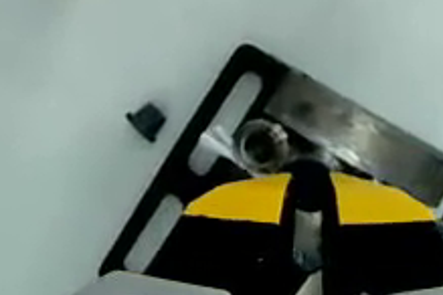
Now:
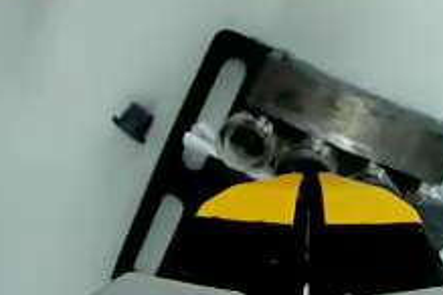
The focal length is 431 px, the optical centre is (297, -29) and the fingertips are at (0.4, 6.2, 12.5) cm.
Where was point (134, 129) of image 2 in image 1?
[146, 128]
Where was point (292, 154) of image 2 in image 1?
[305, 161]
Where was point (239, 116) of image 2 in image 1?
[256, 121]
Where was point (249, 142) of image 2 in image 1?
[259, 149]
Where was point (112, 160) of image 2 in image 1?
[118, 156]
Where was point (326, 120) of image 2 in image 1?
[338, 134]
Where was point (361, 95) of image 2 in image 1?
[371, 117]
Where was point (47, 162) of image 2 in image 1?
[51, 150]
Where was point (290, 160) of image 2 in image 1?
[300, 168]
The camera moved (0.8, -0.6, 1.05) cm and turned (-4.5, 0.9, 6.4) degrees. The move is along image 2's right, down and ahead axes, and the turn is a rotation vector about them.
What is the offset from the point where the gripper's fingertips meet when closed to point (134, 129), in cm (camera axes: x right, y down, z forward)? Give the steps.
In image 1: (146, 128)
Lens distortion: too large to triangulate
Estimated depth: about 17.6 cm
Right of the camera: about -7.4 cm
Down from the camera: about 7.2 cm
From the fingertips = (right, down, depth) - fingertips = (-7.4, 7.2, 17.6) - (0.4, 6.2, 12.5) = (-7.8, 1.0, 5.1) cm
Between the fingers? no
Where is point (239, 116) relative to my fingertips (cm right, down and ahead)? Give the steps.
In image 1: (256, 121)
Lens distortion: small
With the camera's turn undone = (256, 121) rotated by (4.5, -0.9, -6.4) degrees = (265, 88)
Parallax in y = 88 - 116 = -28 px
Pixels from centre = 88 - (-29) = 117 px
Depth = (focal length * move down - pixels from centre * move ahead) / parallax = (431 * (-0.6) - 117 * 1.05) / (-28) = (-258.6 - 122.85) / (-28) = -381.45 / (-28) = 13.6 cm
Right of the camera: about -1.9 cm
Down from the camera: about 4.8 cm
From the fingertips = (right, down, depth) - fingertips = (-1.9, 4.8, 13.6) - (0.4, 6.2, 12.5) = (-2.3, -1.4, 1.1) cm
Between the fingers? maybe
